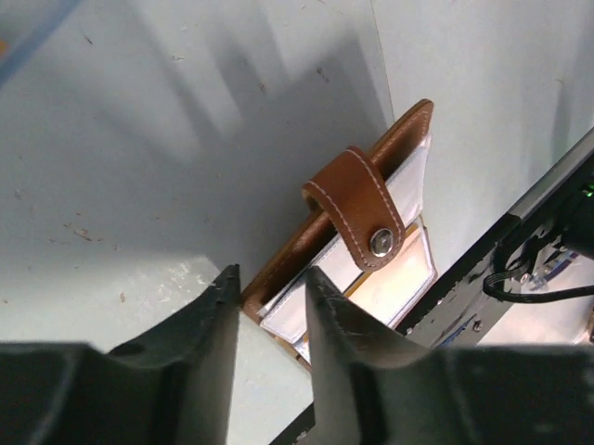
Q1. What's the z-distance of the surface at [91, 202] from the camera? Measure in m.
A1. 0.116 m

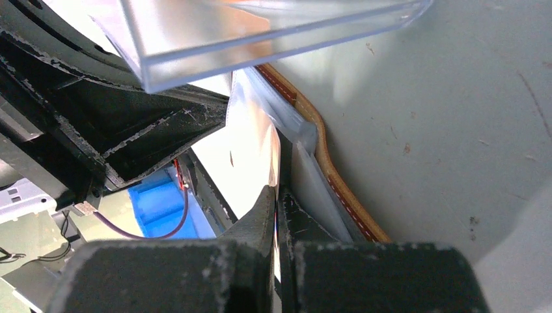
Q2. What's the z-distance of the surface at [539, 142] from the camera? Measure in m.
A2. 0.055 m

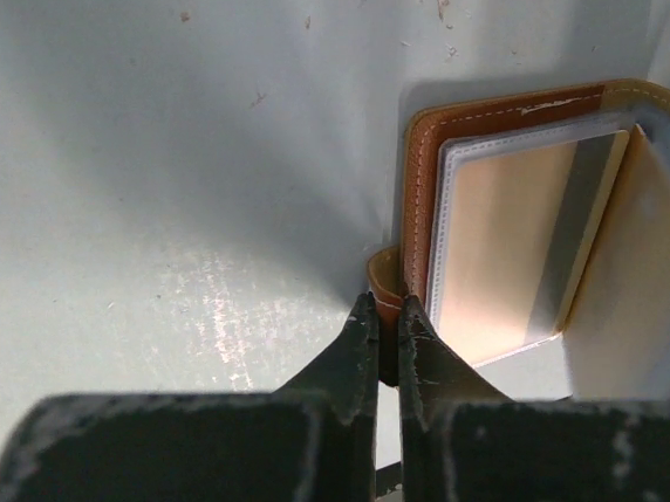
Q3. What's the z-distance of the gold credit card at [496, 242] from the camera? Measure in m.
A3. 0.139 m

